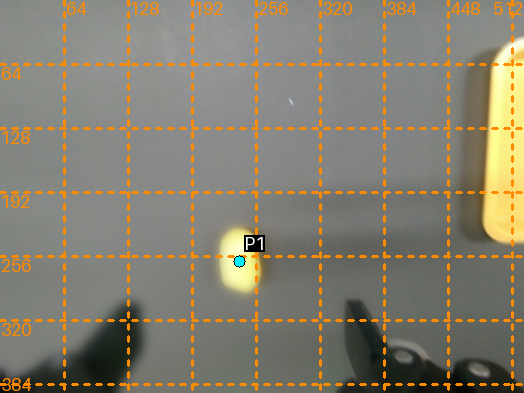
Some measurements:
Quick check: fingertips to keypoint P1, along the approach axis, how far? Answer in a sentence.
Keypoint P1 lies ahead of the gripper tips, along the gripper axis, by 308 mm.

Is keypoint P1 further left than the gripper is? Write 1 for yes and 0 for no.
1

